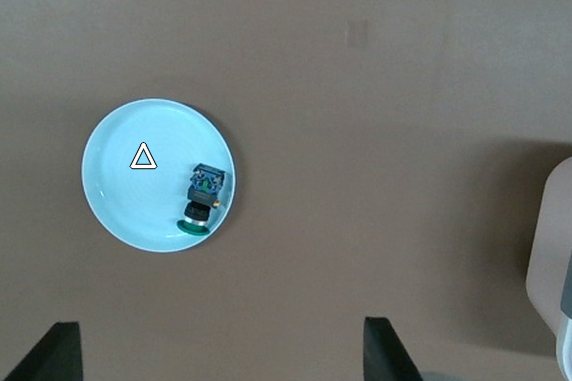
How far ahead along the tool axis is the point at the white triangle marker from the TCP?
That'd be 416 mm.
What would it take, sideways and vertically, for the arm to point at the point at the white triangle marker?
Move the gripper 125 mm to the left and 15 mm up.
